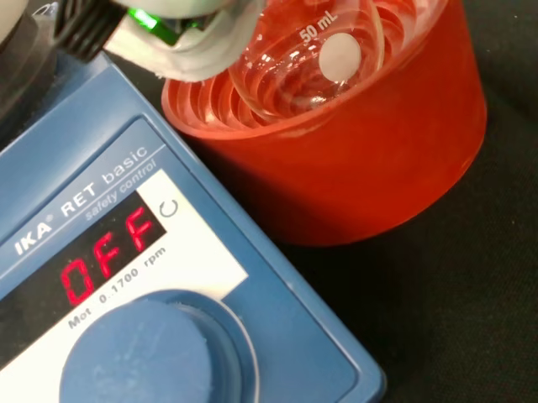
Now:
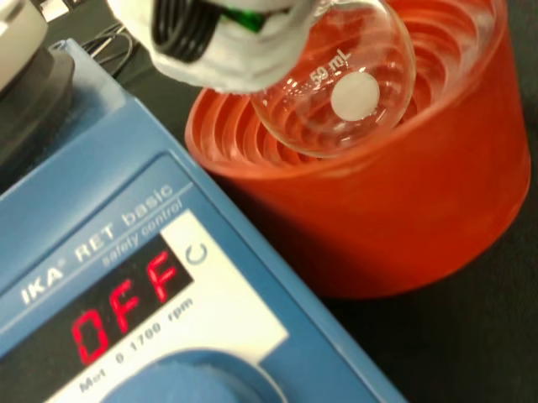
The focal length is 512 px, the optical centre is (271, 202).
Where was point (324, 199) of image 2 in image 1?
[286, 156]
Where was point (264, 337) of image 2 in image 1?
[227, 278]
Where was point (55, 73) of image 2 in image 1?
[39, 39]
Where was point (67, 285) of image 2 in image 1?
[55, 238]
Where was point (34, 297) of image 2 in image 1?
[26, 249]
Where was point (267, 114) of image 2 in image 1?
[241, 79]
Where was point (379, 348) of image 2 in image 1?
[340, 289]
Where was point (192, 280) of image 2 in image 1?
[165, 232]
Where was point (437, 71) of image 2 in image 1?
[398, 33]
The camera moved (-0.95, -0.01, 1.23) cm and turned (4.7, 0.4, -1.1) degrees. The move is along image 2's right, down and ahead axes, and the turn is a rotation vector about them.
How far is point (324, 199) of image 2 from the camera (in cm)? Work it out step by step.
In image 1: (286, 156)
Lens distortion: small
Without the rotation = (286, 156) rotated by (-4.7, -0.4, 1.1) degrees = (283, 198)
Parallax in x = 283 - 324 = -41 px
Pixels from centre = 283 - 271 = 12 px
Depth = (focal length * move right - pixels from centre * move ahead) / parallax = (512 * (-0.95) - 12 * 1.23) / (-41) = (-486.4 - 14.76) / (-41) = -501.16 / (-41) = 12.2 cm
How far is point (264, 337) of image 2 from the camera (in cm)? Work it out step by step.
In image 1: (227, 278)
Lens distortion: small
Without the rotation = (227, 278) rotated by (-4.7, -0.4, 1.1) degrees = (221, 321)
Parallax in x = 221 - 264 = -43 px
Pixels from centre = 221 - 271 = -50 px
Depth = (focal length * move right - pixels from centre * move ahead) / parallax = (512 * (-0.95) - (-50) * 1.23) / (-43) = (-486.4 - (-61.5)) / (-43) = -424.9 / (-43) = 9.9 cm
